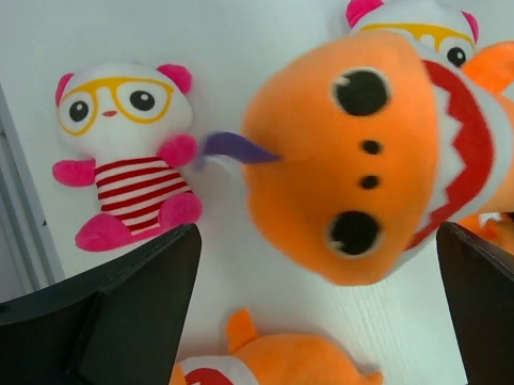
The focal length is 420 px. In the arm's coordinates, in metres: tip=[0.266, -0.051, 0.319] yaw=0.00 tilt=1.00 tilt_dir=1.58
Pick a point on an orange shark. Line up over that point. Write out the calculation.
Orange shark: at (389, 143)
Where the gripper would land: (317, 234)
Gap right in the image: about 0.026 m
Gap up in the image: about 0.032 m
Image right, in the arm's axes = (cos(yaw), sin(yaw)) = (cos(0.00), sin(0.00)) = (1.000, 0.000)
Image up, in the arm's axes = (-sin(yaw), cos(yaw)) = (0.000, 1.000)
Move = gap right * image right + gap up * image up = 0.026 * (1.000, 0.000) + 0.032 * (0.000, 1.000) = (0.026, 0.032) m
Goal = tip + move = (0.266, -0.051) + (0.026, 0.032) = (0.292, -0.019) m
Distance to move = sqrt(0.026^2 + 0.032^2) = 0.041 m
Already lined up (within 0.02 m)? 0.041 >= 0.02, so no
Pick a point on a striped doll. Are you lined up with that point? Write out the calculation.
Striped doll: at (124, 113)
Where the gripper would land: (317, 234)
Gap right in the image: about -0.185 m
Gap up in the image: about 0.112 m
Image right, in the arm's axes = (cos(yaw), sin(yaw)) = (cos(0.00), sin(0.00)) = (1.000, 0.000)
Image up, in the arm's axes = (-sin(yaw), cos(yaw)) = (0.000, 1.000)
Move = gap right * image right + gap up * image up = -0.185 * (1.000, 0.000) + 0.112 * (0.000, 1.000) = (-0.185, 0.112) m
Goal = tip + move = (0.266, -0.051) + (-0.185, 0.112) = (0.081, 0.061) m
Distance to move = sqrt((-0.185)^2 + 0.112^2) = 0.216 m
Lined up (within 0.02 m)? 0.216 >= 0.02, so no
